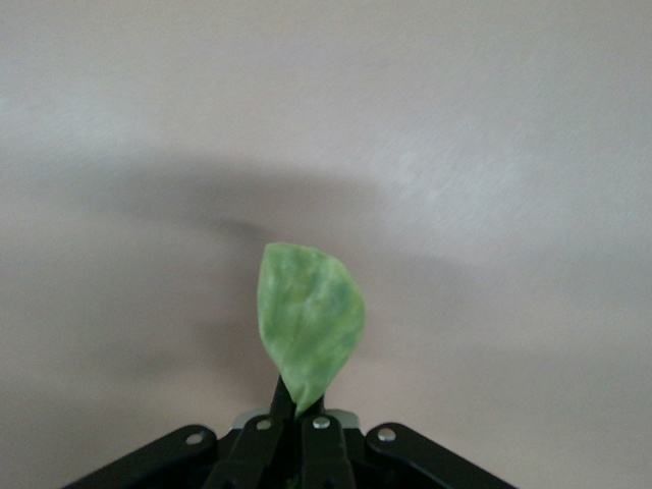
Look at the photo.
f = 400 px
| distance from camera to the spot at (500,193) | 213 millimeters |
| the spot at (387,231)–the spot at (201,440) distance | 145 millimeters |
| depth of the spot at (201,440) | 108 millimeters |
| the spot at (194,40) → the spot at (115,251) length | 126 millimeters |
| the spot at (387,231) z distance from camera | 220 millimeters |
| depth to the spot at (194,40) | 210 millimeters |
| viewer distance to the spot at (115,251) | 229 millimeters |
